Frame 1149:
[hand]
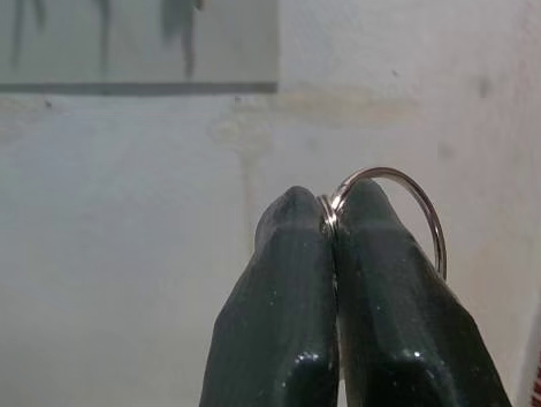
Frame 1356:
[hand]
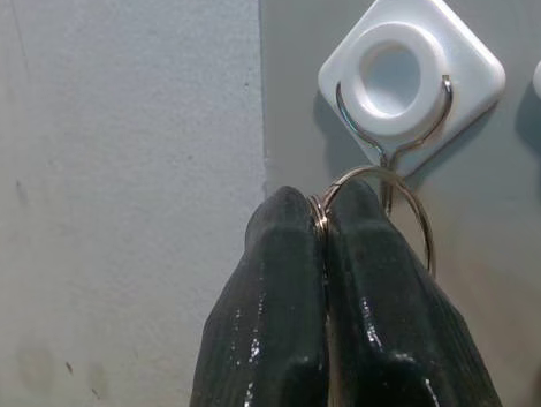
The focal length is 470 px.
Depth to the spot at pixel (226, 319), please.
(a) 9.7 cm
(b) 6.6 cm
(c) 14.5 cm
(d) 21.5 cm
b
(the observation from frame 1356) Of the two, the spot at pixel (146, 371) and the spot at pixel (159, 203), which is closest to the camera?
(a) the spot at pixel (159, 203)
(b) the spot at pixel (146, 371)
a
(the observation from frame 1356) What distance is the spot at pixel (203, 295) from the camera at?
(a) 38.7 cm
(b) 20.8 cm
b
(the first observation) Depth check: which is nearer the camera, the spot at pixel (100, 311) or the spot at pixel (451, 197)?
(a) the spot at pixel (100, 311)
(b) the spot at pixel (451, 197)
b
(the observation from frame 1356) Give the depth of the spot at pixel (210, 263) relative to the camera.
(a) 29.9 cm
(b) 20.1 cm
b
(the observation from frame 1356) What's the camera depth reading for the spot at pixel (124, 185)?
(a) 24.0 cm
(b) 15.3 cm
a
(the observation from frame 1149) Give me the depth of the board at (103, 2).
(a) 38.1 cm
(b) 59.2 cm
a
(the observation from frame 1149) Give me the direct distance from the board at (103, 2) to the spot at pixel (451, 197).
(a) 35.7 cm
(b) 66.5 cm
a
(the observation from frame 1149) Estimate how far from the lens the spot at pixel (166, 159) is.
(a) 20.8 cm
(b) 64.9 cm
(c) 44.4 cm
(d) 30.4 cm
c
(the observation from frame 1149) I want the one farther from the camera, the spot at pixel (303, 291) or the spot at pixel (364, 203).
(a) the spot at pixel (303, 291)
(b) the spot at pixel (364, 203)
b
